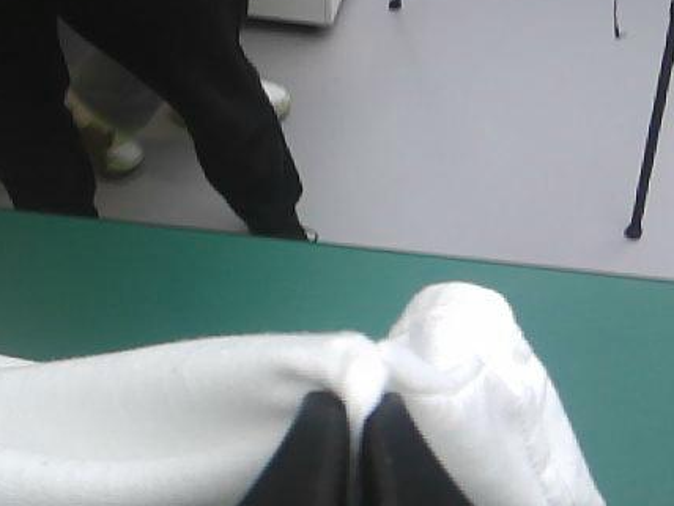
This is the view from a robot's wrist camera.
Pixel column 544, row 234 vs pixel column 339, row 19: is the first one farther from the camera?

no

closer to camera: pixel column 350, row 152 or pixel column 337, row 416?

pixel column 337, row 416

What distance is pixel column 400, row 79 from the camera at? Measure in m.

1.76 m

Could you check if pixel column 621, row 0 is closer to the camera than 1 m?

no

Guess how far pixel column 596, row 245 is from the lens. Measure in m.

1.43 m

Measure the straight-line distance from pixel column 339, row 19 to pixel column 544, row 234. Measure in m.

0.79 m

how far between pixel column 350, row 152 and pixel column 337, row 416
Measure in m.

1.53 m

